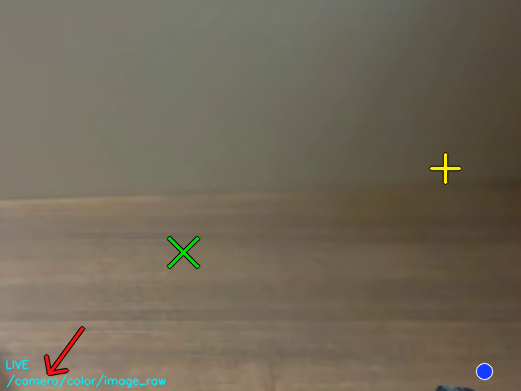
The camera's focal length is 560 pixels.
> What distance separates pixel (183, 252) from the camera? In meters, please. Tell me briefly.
Around 0.517 m.
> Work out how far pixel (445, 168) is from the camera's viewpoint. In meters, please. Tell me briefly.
The camera is 0.676 m from pixel (445, 168).
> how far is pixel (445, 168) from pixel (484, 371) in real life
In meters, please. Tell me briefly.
Around 0.327 m, point to point.
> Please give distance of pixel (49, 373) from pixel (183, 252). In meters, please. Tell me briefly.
roughly 0.186 m
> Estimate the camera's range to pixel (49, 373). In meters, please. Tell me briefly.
Roughly 0.359 m from the viewpoint.
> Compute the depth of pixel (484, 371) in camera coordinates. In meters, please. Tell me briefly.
Estimated at 0.391 m.
